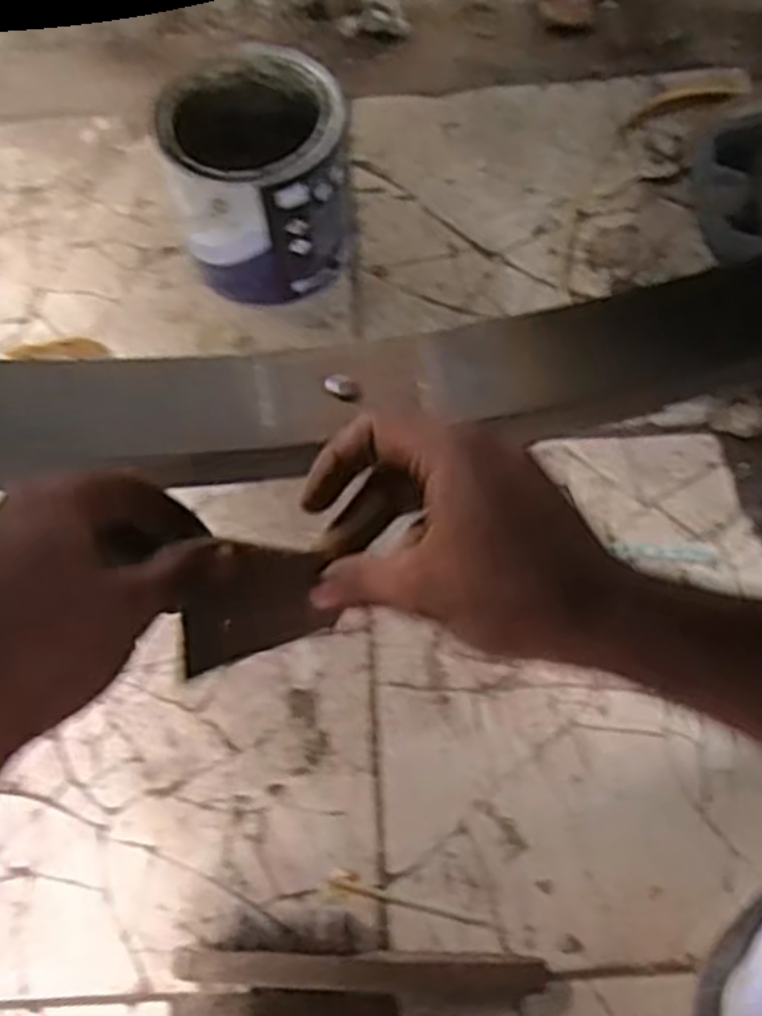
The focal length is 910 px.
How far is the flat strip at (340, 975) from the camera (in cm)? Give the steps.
Opposite edges: (173, 967), (549, 980)
True size ≈ 25.1 cm
Apparent size = √((549 − 173)² + (980 − 967)²) = 376 px
Depth = focal length × true size ÷ apparent size = 910 × 25.1 ÷ 376 = 60.7 cm
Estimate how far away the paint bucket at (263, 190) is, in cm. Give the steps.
Opposite edges: (254, 43), (254, 305)
True size ≈ 22.4 cm
Apparent size = 305 − 43 = 262 px
Depth = focal length × true size ÷ apparent size = 910 × 22.4 ÷ 262 = 77.8 cm
